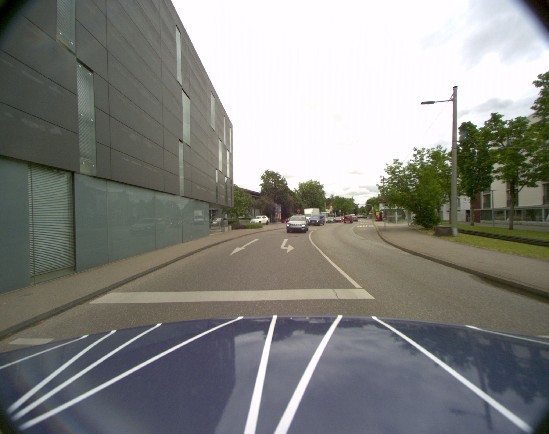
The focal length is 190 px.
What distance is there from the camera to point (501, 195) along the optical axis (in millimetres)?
29046

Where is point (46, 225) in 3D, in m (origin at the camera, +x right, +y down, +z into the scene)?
(-5.72, 0.15, 4.81)

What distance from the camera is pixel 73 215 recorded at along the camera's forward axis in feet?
17.6

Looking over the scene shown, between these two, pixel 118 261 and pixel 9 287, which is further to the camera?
pixel 118 261

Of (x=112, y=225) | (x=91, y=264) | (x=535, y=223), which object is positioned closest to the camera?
(x=91, y=264)

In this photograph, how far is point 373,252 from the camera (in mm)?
9011

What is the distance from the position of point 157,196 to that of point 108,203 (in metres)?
2.71

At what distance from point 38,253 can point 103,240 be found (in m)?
1.65

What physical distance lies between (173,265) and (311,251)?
5701 mm

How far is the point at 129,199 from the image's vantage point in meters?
7.35

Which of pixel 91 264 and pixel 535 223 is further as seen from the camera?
pixel 535 223

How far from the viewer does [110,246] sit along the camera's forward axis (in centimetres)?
655

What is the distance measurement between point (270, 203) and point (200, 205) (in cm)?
2814

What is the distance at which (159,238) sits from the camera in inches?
364

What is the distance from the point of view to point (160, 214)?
931cm

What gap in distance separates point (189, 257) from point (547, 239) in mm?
20663

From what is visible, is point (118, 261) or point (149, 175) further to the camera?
point (149, 175)

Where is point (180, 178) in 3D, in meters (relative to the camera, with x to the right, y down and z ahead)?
(-5.57, -2.36, 11.35)

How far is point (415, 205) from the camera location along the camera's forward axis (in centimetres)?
1805

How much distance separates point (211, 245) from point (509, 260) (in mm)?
12473

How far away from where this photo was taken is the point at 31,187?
4.53 meters

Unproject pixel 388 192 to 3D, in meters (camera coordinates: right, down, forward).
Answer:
(10.44, -2.43, 17.82)

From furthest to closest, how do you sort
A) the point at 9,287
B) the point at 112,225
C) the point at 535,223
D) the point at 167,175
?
the point at 535,223 > the point at 167,175 > the point at 112,225 > the point at 9,287
